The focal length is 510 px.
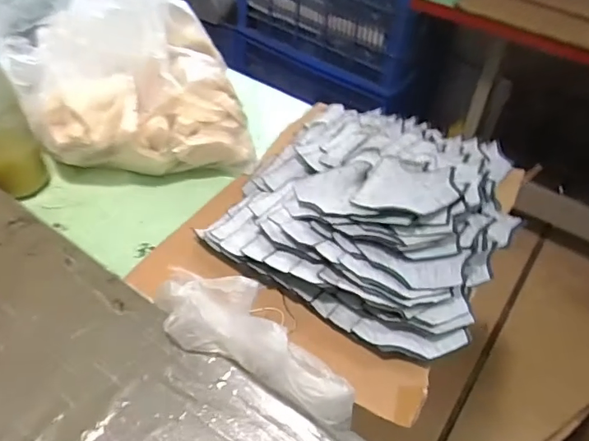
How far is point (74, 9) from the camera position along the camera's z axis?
68.3cm

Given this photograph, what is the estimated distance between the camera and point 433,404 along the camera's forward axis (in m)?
1.359

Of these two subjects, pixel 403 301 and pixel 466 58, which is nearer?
pixel 403 301

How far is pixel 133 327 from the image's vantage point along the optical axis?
1.731 feet

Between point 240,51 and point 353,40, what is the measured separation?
1.628 feet

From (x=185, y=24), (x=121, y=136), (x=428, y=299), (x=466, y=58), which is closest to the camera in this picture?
(x=428, y=299)

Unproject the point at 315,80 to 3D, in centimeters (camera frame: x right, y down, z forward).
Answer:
(7.2, -47.8, 172.3)

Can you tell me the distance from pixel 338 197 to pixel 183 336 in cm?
25.4

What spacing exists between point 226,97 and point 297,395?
1.493 feet

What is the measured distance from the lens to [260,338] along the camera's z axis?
0.487 metres

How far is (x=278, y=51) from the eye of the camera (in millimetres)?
1728

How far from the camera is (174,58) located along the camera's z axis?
2.453 feet

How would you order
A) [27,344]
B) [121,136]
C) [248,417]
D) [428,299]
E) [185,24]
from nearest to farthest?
[248,417]
[27,344]
[428,299]
[121,136]
[185,24]

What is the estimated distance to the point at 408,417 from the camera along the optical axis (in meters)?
0.505

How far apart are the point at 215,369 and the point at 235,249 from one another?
0.160 meters

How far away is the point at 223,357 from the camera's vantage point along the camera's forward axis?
19.69 inches

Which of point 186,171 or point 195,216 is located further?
point 186,171

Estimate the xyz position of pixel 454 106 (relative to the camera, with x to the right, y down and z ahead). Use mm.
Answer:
(519, -370, 1640)

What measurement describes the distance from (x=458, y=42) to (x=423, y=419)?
1.126 m

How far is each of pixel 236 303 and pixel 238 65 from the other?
59.97 inches

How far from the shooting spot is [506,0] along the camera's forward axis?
132.6 cm

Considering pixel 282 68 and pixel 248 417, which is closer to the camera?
pixel 248 417

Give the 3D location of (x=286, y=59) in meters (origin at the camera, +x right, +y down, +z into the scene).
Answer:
(-0.027, -0.553, 1.736)
